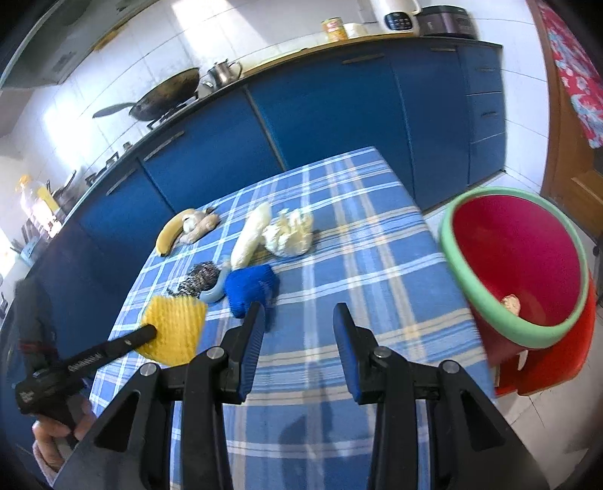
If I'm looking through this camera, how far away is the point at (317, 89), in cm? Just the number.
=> 55.1
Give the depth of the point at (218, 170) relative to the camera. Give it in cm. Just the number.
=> 63.3
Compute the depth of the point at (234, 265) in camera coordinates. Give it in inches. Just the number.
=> 11.0
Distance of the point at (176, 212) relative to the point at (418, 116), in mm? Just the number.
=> 909
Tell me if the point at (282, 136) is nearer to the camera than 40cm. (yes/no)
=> No.
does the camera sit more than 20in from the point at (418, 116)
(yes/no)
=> Yes.
